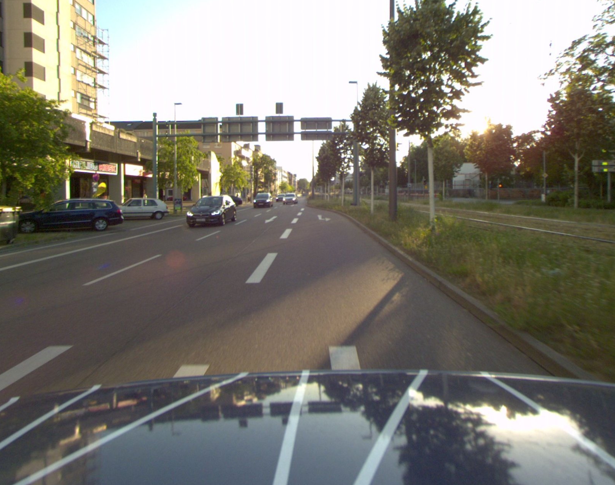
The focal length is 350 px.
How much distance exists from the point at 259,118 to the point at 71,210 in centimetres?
1428

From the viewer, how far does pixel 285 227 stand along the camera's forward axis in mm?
16547

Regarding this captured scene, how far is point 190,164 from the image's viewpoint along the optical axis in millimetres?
27694

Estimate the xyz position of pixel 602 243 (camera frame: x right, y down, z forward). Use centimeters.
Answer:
(794, -2, 947)

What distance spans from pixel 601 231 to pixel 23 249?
1967 cm

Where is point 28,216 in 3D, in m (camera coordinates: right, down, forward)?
(-11.87, -1.14, 14.75)

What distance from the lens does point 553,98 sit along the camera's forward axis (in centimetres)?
1838

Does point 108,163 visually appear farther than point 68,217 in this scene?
Yes

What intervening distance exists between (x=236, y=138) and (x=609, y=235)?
2212 centimetres

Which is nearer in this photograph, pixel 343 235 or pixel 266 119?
pixel 343 235

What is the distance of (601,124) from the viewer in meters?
17.1

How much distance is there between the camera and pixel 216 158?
5620 centimetres

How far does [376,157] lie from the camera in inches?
733

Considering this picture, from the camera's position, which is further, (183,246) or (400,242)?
(183,246)

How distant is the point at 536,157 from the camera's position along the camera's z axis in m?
39.3

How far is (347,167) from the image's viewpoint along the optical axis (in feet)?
93.7

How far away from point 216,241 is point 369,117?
10.1 meters

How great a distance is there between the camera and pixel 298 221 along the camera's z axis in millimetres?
19605

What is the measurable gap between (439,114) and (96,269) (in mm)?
8938

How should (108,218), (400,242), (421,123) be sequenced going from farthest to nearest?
(108,218) > (400,242) > (421,123)

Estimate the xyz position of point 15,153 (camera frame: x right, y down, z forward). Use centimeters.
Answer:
(-1088, -332, 1262)

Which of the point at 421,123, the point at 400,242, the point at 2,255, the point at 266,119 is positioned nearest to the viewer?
the point at 421,123

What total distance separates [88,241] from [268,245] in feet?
26.6
